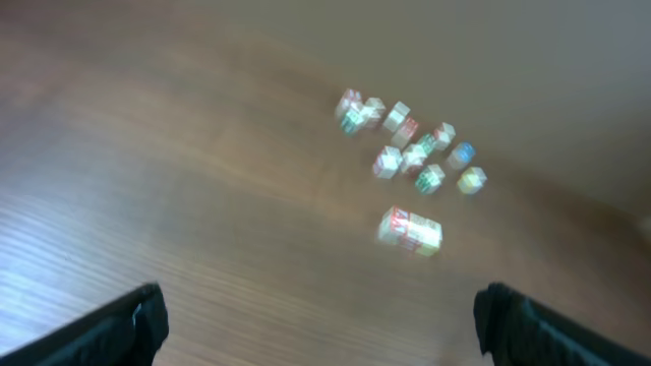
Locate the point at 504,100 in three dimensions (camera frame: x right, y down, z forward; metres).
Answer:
(0.395, -0.185, 0.728)

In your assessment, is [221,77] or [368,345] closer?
[368,345]

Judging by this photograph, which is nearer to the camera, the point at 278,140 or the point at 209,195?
the point at 209,195

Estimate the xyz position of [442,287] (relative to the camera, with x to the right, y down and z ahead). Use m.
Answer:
(0.174, 0.154, 0.489)

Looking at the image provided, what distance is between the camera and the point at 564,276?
2.079ft

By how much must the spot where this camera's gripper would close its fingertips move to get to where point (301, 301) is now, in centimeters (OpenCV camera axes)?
(-2.8, 10.5, 29.2)

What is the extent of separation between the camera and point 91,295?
1.006ft

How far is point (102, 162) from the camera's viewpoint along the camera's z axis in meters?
0.392

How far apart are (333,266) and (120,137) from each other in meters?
0.322

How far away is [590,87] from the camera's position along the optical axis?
2.244ft

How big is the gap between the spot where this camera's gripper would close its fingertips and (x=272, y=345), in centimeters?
29.1

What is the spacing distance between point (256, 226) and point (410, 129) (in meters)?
0.393

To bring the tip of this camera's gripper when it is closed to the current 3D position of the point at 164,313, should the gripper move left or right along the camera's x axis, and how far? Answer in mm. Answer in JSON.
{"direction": "left", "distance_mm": 46}

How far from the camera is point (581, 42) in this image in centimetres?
62.2

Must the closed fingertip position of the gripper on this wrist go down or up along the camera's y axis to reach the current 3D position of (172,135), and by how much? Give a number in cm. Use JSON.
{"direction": "up", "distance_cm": 10.0}

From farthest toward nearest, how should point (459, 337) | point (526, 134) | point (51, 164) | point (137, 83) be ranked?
point (526, 134) → point (137, 83) → point (459, 337) → point (51, 164)

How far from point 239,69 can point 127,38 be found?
0.606 feet

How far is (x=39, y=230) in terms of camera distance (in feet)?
1.055

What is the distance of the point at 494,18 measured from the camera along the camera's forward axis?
2.002ft

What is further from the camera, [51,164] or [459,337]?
[459,337]

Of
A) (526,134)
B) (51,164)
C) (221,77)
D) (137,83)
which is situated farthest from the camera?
(526,134)

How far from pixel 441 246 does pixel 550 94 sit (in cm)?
44.9

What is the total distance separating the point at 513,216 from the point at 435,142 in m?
0.221

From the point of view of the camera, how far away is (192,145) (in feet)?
1.515

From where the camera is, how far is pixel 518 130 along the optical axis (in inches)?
30.69

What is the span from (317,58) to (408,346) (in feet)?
1.871

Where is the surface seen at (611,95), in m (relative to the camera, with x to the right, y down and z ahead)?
(0.605, -0.187, 0.691)
